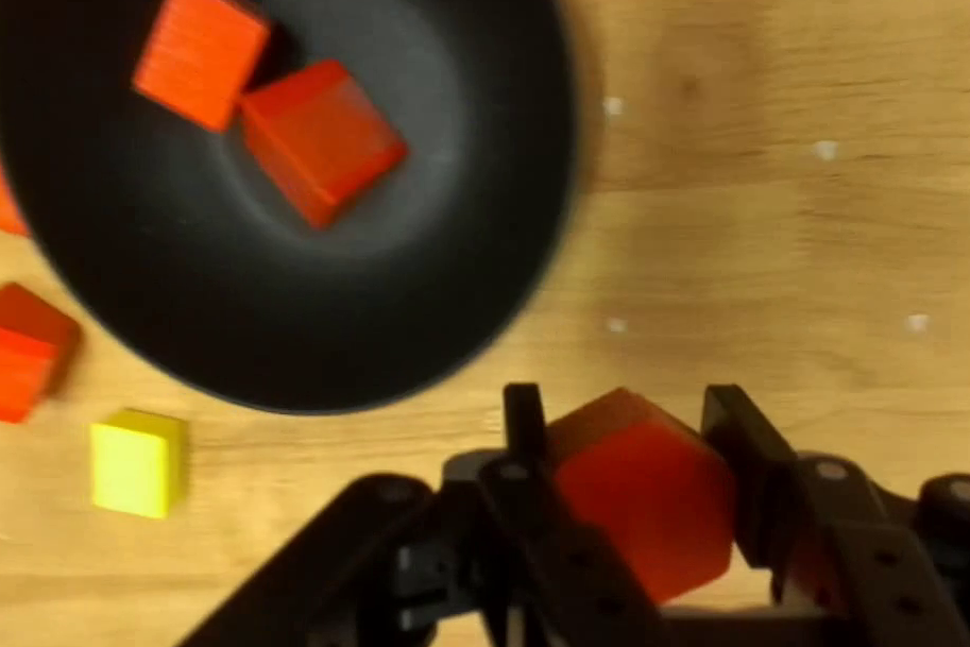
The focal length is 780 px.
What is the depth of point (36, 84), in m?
0.233
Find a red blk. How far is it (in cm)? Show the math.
Pixel: (646, 506)
Edge pixels: (577, 410), (726, 571)
Size in the image = √((726 − 577)² + (571 − 410)²) = 219 px
True size ≈ 4.1 cm
Depth = focal length × true size / size in the image = 780 × 4.1 / 219 = 14.6 cm
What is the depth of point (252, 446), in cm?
32.2
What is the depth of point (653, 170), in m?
0.270
